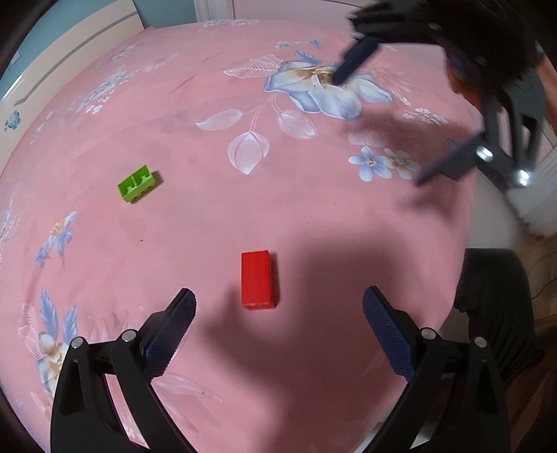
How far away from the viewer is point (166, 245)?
0.584 ft

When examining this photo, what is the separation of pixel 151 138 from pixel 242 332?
27.1 cm

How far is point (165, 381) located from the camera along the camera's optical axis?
0.411 feet

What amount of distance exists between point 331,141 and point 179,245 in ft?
0.607

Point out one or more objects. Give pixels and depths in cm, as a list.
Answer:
- red block [257,281]: 14.1 cm
- green block [138,184]: 19.6 cm
- pink bedspread [314,216]: 17.6 cm

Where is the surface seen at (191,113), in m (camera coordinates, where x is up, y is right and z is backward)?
(0.168, -0.126, -0.251)

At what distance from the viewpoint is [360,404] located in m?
0.107

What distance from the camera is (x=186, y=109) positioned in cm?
25.8

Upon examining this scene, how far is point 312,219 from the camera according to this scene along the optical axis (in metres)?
0.175

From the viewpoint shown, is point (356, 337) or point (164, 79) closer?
point (356, 337)

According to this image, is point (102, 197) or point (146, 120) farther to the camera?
point (146, 120)

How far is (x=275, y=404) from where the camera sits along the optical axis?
0.367 ft

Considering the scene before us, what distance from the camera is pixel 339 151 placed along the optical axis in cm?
20.1

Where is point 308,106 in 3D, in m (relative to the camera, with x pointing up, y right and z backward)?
(0.159, 0.036, -0.237)

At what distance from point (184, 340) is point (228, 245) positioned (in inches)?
3.49

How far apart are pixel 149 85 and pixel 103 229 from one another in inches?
13.80

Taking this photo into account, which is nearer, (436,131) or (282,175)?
(282,175)

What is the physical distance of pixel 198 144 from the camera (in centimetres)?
22.5
